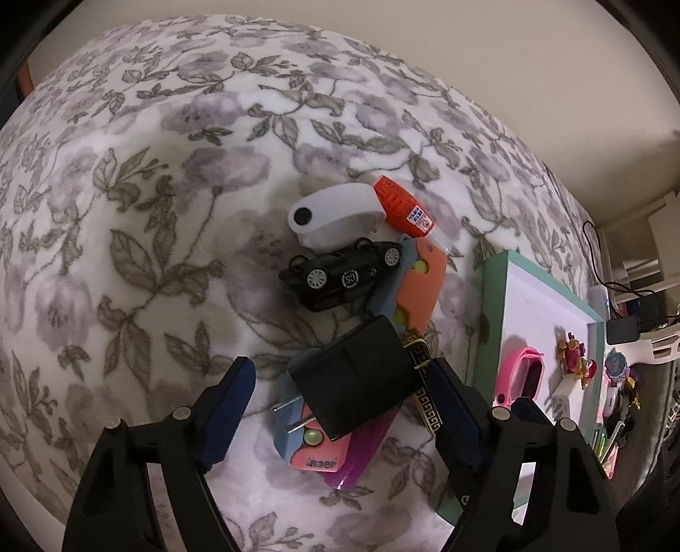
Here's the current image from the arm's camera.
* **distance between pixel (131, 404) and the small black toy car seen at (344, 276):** 152 mm
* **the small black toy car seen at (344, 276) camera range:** 136 mm
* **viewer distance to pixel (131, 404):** 110 mm
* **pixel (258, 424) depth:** 133 mm
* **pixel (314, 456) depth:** 119 mm
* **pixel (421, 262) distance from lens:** 165 mm
